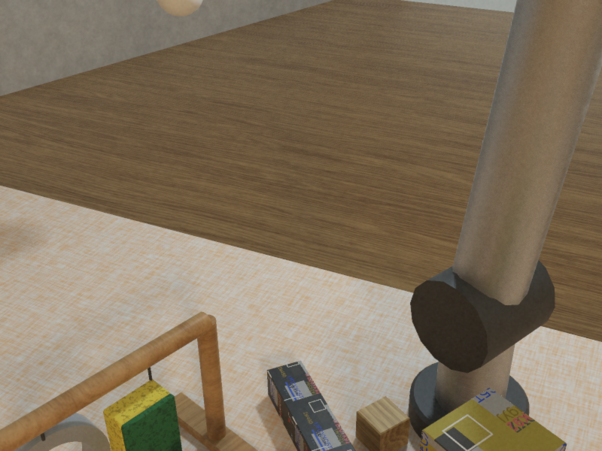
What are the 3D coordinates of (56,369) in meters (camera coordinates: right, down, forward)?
(-0.300, 0.177, 0.919)

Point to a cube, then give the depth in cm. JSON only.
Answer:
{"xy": [382, 426], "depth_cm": 77.9}

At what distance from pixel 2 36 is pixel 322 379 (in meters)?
3.236

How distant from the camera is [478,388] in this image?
768 mm

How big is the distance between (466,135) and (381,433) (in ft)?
8.517

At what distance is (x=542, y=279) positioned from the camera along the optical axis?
0.741 m

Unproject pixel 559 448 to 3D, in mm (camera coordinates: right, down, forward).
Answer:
(183, 158, 531)

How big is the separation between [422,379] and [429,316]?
0.130 metres

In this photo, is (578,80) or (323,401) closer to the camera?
(578,80)

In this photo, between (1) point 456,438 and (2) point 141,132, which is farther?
(2) point 141,132

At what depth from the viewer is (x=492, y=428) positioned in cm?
54.6

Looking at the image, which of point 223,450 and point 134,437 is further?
point 223,450

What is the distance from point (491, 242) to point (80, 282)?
63.7 centimetres

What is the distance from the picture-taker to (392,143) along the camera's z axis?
316.2 cm

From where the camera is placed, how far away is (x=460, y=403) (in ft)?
2.575

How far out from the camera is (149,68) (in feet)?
13.128

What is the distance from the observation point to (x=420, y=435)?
2.660ft

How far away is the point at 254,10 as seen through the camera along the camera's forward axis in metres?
4.658
